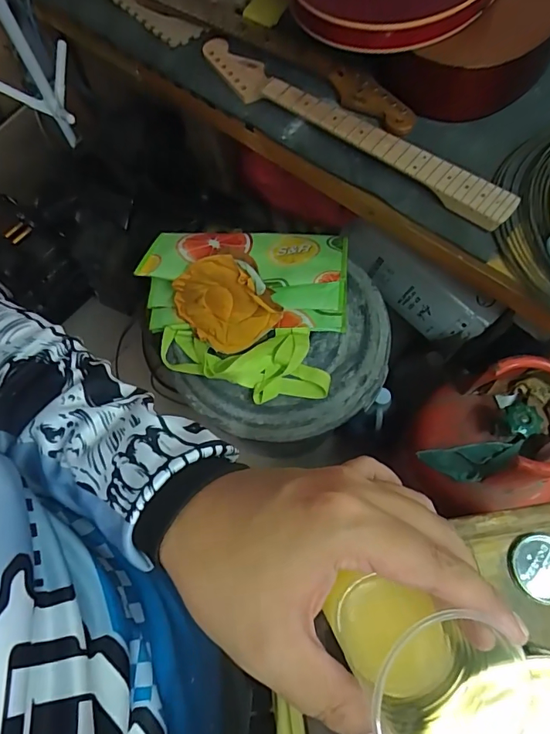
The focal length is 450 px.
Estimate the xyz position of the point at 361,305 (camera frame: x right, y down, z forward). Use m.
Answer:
(0.170, -0.120, 0.885)

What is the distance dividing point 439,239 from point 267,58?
48.2cm

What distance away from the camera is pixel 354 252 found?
1.05 m

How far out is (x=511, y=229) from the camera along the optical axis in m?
0.69

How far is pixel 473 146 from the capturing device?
0.77 meters

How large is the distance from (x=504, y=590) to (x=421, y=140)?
66.7 cm

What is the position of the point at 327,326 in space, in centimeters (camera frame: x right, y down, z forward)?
(9.6, -7.5, 83.2)

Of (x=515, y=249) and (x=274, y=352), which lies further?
(x=274, y=352)

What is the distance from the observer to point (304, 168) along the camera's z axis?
825mm

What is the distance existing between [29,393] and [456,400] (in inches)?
31.76

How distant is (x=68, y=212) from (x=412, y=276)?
35.48 inches

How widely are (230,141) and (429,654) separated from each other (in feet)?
3.12

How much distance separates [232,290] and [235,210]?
47.2 cm

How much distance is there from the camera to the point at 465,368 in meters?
0.97

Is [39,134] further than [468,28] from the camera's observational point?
Yes

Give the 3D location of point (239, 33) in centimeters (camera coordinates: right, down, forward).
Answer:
(-6.6, -62.8, 85.3)

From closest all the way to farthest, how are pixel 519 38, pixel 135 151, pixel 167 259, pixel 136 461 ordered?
pixel 136 461 → pixel 519 38 → pixel 167 259 → pixel 135 151

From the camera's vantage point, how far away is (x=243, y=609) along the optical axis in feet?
0.55

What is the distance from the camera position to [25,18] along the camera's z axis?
3.747ft

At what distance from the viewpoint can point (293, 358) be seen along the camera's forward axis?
0.80 m

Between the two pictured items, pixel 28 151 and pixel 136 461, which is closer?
pixel 136 461

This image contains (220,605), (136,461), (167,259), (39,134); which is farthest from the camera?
(39,134)

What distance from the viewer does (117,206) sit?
119.7 centimetres
